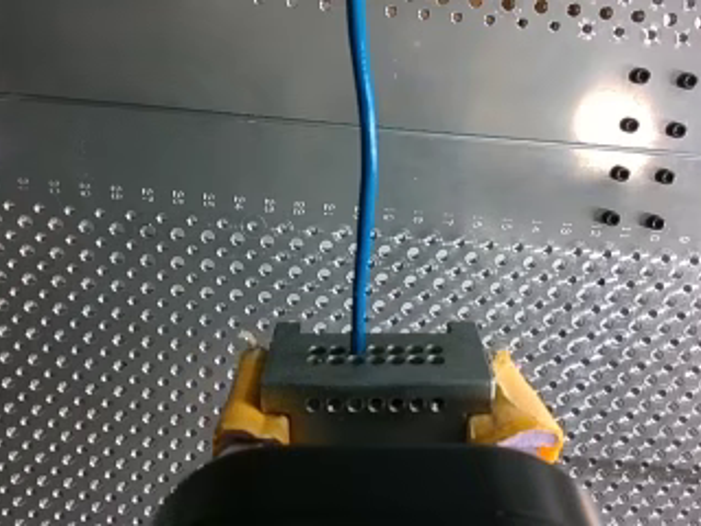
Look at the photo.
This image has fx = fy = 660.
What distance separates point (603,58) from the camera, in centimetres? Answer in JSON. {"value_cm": 41.1}
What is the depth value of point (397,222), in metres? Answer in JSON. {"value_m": 0.442}
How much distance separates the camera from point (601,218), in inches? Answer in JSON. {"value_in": 17.3}
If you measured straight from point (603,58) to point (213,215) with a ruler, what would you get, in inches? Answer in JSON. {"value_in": 10.5}
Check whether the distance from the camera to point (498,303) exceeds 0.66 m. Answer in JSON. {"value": false}
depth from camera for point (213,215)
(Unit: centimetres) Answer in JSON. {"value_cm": 44.3}
